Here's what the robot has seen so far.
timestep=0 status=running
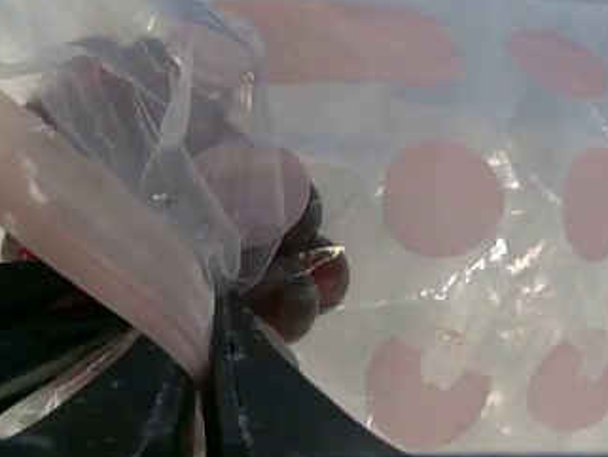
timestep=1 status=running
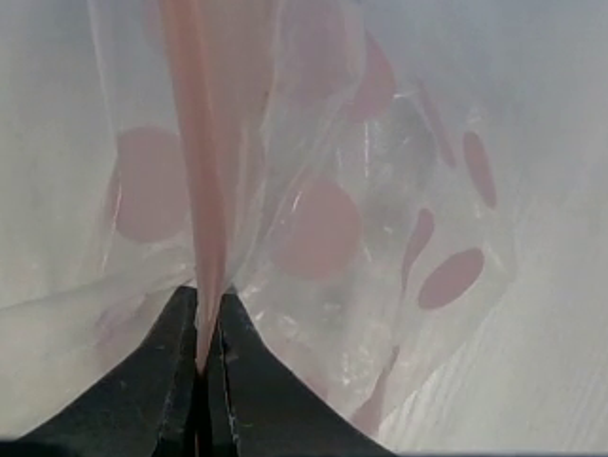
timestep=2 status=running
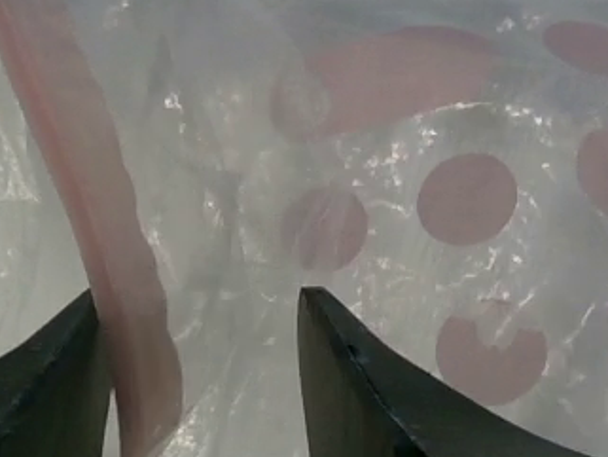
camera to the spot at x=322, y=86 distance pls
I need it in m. 0.273m.
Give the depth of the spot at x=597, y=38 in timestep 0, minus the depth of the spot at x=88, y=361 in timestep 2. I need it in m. 0.169m.
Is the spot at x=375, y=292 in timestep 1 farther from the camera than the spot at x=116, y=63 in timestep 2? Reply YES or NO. YES.
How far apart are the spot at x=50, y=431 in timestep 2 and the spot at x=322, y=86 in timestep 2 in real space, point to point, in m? 0.202m.
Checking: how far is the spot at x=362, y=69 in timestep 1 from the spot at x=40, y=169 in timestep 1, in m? 0.133m.
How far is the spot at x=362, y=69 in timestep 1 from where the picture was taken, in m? 0.290m.
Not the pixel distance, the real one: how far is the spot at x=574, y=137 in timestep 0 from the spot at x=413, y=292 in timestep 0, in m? 0.081m.
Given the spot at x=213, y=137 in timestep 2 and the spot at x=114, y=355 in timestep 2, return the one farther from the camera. The spot at x=213, y=137 in timestep 2.
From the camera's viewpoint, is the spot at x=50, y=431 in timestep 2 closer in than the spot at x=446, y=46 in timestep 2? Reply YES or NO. YES.
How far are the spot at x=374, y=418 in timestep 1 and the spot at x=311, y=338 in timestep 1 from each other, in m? 0.040m.
